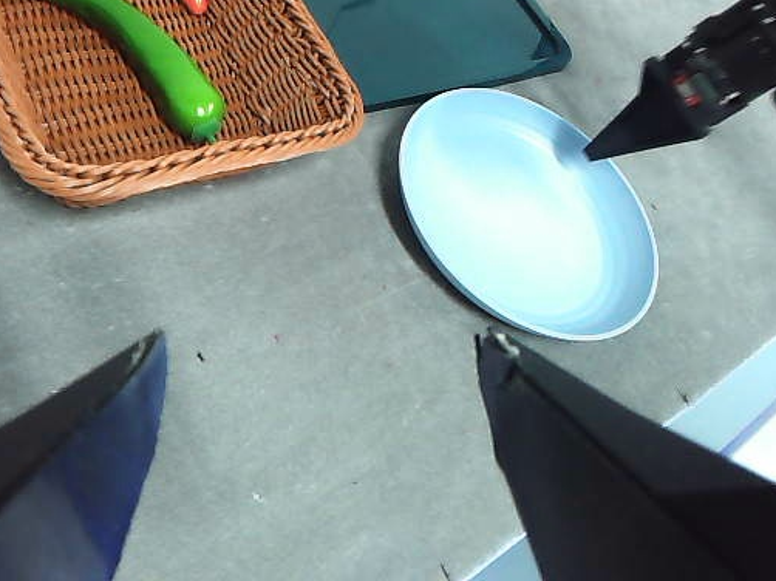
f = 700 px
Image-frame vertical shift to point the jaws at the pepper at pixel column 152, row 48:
up
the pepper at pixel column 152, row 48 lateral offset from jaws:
3.8 inches to the left
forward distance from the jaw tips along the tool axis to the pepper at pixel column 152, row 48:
11.3 inches
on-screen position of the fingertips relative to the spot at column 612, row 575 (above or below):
above
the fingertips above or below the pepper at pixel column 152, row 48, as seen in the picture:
below
